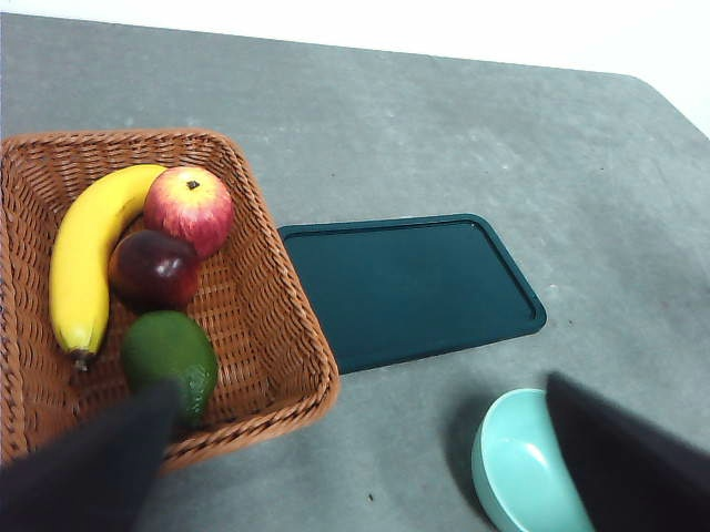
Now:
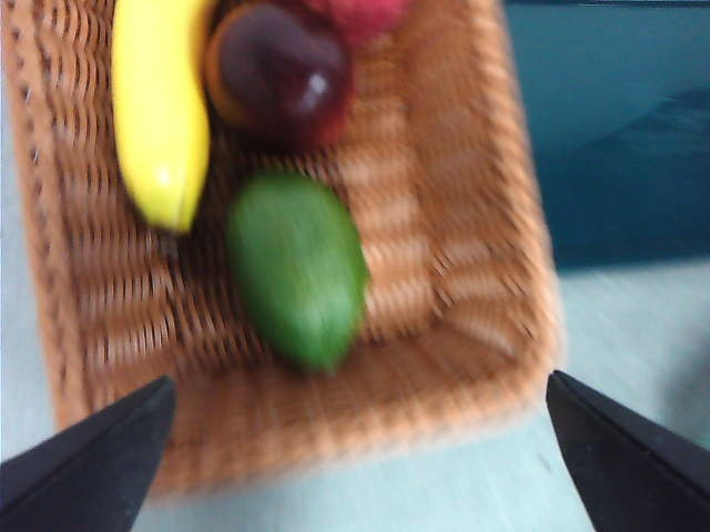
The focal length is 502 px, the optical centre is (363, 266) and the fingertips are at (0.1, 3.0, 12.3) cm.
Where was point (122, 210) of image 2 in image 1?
[49, 353]
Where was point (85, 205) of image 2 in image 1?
[28, 343]
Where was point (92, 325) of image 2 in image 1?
[29, 409]
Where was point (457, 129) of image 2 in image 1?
[263, 283]
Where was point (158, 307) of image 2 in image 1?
[68, 419]
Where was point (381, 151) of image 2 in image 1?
[223, 311]
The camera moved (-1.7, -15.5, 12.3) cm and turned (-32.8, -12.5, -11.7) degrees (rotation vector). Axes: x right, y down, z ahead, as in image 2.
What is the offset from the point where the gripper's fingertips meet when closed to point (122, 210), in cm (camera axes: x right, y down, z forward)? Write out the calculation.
In image 1: (49, 353)
Lens distortion: small
Corrected for the turn = (49, 353) rotated by (32.8, 12.5, 11.7) degrees = (183, 4)
Disparity in y = 4 − 210 = -206 px
Pixels from centre = 4 − 266 = -262 px
Depth = (focal length × move down − pixels from centre × move ahead) ÷ disparity = (502 × (-15.5) − (-262) × 12.3) ÷ (-206) = (-7781 − (-3222.6)) ÷ (-206) = -4558.4 ÷ (-206) = 22.1 cm
Right of the camera = (x − centre x) × depth ÷ focal length = (122 − 363) × 22.1 ÷ 502 = -10.6 cm
Down from the camera = (y − centre y) × depth ÷ focal length = (210 − 266) × 22.1 ÷ 502 = -2.5 cm
Offset = (right, down, depth) − fingertips = (-10.6, -2.5, 22.1) − (0.1, 3.0, 12.3) = (-10.7, -5.5, 9.8) cm
Between the fingers? no
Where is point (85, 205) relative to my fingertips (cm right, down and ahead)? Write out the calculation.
In image 1: (28, 343)
Lens distortion: small
Corrected for the turn = (28, 343) rotated by (32.8, 12.5, 11.7) degrees = (163, -11)
Disparity in y = -11 − 205 = -216 px
Pixels from centre = -11 − 266 = -277 px
Depth = (focal length × move down − pixels from centre × move ahead) ÷ disparity = (502 × (-15.5) − (-277) × 12.3) ÷ (-216) = (-7781 − (-3407.1)) ÷ (-216) = -4373.9 ÷ (-216) = 20.2 cm
Right of the camera = (x − centre x) × depth ÷ focal length = (85 − 363) × 20.2 ÷ 502 = -11.2 cm
Down from the camera = (y − centre y) × depth ÷ focal length = (205 − 266) × 20.2 ÷ 502 = -2.5 cm
Offset = (right, down, depth) − fingertips = (-11.2, -2.5, 20.2) − (0.1, 3.0, 12.3) = (-11.3, -5.5, 7.9) cm
Between the fingers? no
